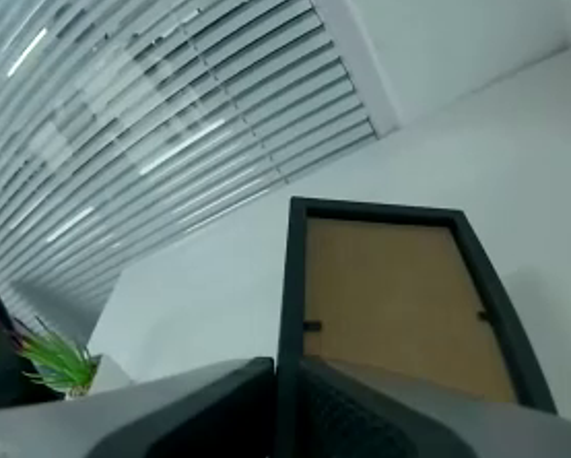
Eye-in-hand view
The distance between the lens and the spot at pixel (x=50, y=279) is 61.6 cm.
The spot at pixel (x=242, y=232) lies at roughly 41.4 cm from the camera.
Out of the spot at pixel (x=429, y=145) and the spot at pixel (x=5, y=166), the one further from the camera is the spot at pixel (x=5, y=166).
